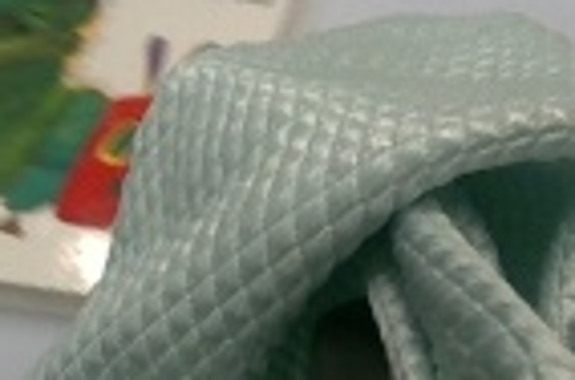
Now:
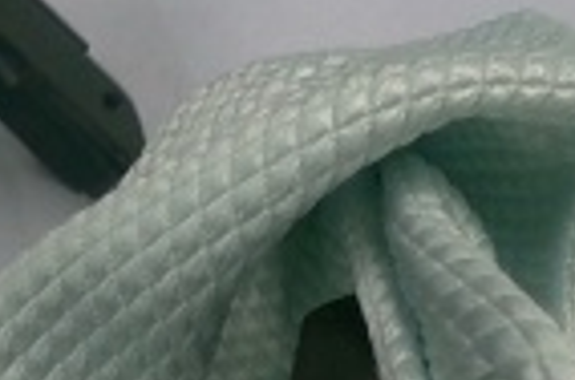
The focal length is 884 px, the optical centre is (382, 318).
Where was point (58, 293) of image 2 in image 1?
moved
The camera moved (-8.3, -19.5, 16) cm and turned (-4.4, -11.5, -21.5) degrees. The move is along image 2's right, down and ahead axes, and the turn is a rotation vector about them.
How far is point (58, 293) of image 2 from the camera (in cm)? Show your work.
Match in image 1: it moved, so can't triangulate
Depth by eye ≈ 8.4 cm
